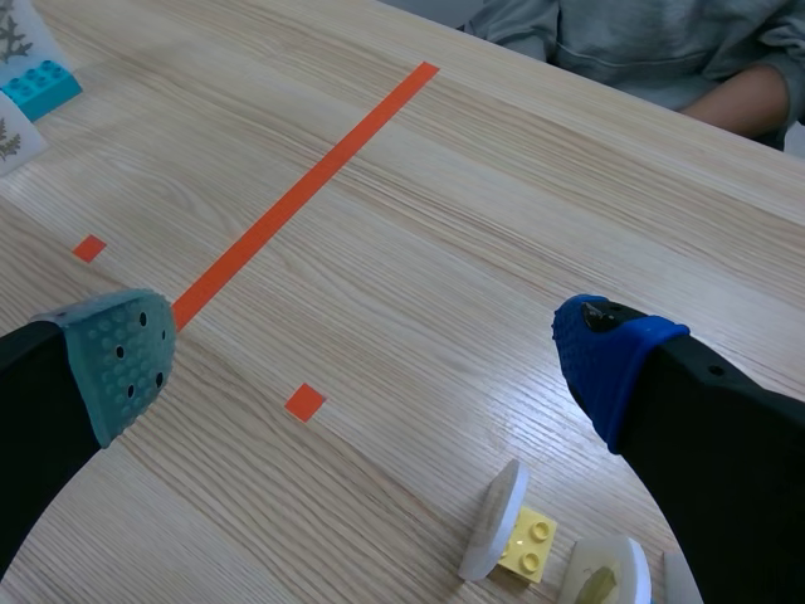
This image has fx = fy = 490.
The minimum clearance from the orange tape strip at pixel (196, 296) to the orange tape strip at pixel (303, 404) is 0.097 metres.
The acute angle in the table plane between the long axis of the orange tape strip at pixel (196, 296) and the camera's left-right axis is 55°.
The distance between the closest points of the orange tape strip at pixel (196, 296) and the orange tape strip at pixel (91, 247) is 0.084 metres.
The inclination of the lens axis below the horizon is 61°.
